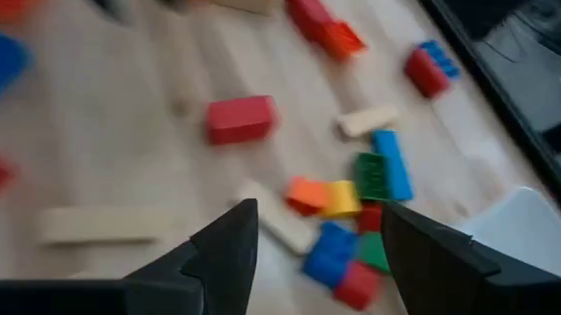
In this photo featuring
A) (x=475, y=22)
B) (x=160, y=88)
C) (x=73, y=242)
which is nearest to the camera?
(x=73, y=242)

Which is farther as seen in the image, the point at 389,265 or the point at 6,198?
the point at 6,198

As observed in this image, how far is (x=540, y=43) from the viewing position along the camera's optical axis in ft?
7.148

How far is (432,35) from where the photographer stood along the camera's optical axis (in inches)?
18.18

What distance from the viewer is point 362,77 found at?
38.7 cm

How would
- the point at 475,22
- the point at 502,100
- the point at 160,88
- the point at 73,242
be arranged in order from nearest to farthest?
the point at 73,242
the point at 160,88
the point at 502,100
the point at 475,22

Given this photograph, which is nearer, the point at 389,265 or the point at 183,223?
the point at 389,265

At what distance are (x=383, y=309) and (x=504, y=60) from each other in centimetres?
229.0

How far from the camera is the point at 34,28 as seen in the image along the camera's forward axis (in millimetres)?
305

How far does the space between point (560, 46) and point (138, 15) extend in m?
2.931

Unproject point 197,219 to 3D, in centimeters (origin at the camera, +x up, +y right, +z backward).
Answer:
(-5.1, -6.8, -26.7)

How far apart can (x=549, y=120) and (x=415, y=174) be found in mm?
2093

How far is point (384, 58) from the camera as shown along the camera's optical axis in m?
0.412

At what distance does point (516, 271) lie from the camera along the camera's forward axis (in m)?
0.059

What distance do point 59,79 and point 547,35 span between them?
9.794 ft

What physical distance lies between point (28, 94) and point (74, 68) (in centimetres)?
4.3

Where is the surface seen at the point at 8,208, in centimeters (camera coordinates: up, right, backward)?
(-3.7, -19.8, -23.7)

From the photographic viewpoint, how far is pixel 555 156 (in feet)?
1.287

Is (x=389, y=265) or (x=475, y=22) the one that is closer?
(x=389, y=265)

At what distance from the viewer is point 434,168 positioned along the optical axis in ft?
1.162

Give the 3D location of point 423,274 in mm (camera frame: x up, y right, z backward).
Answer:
(-29, 35, -77)

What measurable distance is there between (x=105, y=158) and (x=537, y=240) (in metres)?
0.385

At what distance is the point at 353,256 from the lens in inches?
10.61
